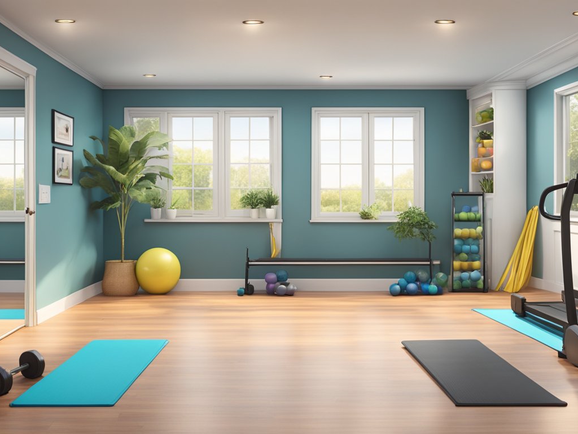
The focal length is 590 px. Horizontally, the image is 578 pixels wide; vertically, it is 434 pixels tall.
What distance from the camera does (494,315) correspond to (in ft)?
19.2

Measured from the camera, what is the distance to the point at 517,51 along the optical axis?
6.12m

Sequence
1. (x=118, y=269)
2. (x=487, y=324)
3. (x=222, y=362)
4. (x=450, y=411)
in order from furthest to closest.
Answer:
1. (x=118, y=269)
2. (x=487, y=324)
3. (x=222, y=362)
4. (x=450, y=411)

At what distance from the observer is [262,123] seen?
7988 millimetres

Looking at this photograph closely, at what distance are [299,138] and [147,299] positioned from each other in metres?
2.88

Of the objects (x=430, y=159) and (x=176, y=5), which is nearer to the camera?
(x=176, y=5)

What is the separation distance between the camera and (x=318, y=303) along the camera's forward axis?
6.76 metres

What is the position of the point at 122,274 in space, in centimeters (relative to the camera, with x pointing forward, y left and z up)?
(735, 206, -72)

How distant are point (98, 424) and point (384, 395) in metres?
1.57

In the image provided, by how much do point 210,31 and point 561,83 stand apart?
13.4 ft

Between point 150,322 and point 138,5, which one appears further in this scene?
point 150,322

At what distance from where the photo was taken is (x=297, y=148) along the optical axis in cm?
796

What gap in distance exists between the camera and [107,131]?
7927mm

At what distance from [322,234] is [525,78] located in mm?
3244

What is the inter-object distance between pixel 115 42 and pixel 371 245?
409cm

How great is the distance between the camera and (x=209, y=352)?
4447 mm

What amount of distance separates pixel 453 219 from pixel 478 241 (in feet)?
1.52

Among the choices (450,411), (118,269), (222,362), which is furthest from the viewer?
(118,269)

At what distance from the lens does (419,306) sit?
656 cm

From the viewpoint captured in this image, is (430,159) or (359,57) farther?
(430,159)

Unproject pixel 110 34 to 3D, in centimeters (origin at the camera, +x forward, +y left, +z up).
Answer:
(545, 163, 167)

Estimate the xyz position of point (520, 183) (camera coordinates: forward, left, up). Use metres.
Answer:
(7.60, -2.98, 0.42)

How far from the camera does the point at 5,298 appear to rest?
16.2ft
